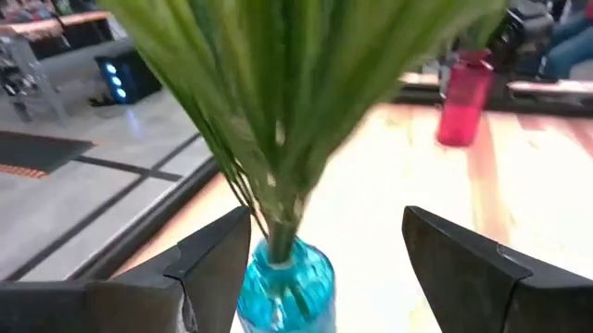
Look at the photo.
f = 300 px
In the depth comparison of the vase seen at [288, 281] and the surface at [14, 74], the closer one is the vase seen at [288, 281].
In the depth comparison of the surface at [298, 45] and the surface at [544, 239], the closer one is the surface at [298, 45].
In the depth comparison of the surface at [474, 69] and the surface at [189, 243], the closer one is the surface at [189, 243].
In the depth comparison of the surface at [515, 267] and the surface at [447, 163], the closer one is the surface at [515, 267].
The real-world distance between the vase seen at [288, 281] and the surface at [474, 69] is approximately 380 mm.
